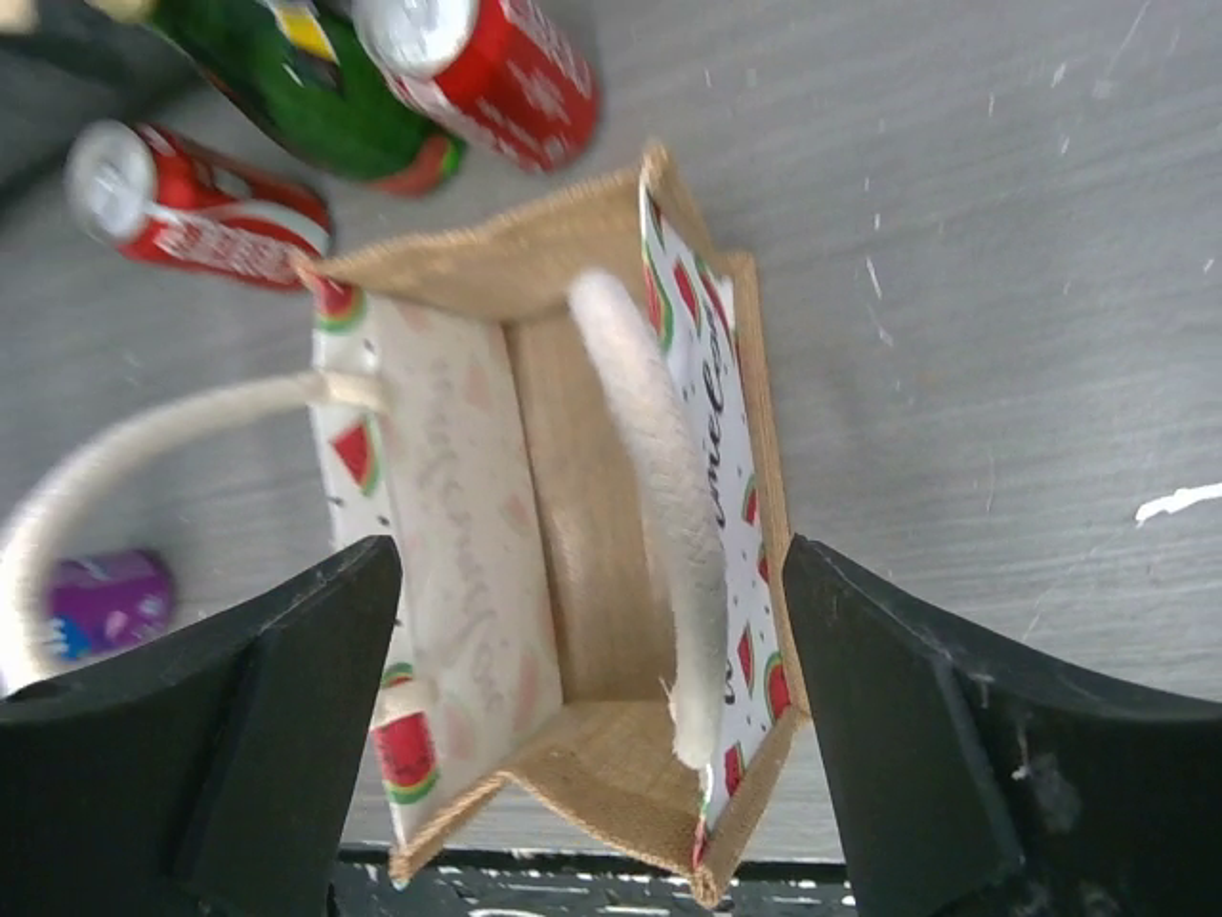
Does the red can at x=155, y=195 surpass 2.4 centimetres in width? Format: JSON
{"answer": true}
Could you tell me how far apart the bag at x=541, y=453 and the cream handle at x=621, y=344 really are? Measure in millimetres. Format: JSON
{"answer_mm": 279}
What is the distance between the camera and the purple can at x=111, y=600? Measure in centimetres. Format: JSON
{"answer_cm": 46.2}
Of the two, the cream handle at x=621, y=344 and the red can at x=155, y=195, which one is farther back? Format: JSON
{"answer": "red can"}
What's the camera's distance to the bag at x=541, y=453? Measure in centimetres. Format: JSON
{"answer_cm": 39.5}
